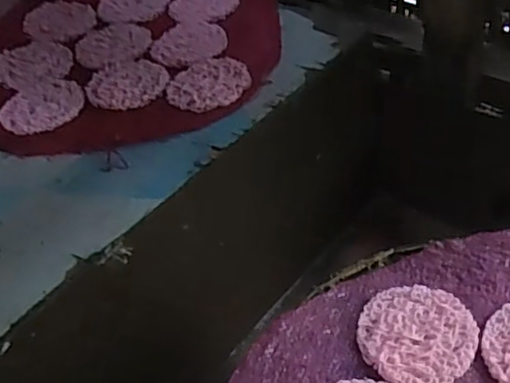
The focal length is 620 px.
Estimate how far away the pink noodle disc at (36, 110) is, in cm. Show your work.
Endpoints: (0, 119), (84, 95)
True size: about 8.8 cm
Apparent size = sqrt((84 - 0)^2 + (119 - 95)^2) = 87 px
Depth = focal length * true size / apparent size = 620 * 8.8 / 87 = 62.7 cm
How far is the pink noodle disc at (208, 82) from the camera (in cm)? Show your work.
Endpoints: (165, 97), (250, 74)
True size: about 8.6 cm
Apparent size = sqrt((250 - 165)^2 + (97 - 74)^2) = 88 px
Depth = focal length * true size / apparent size = 620 * 8.6 / 88 = 60.6 cm
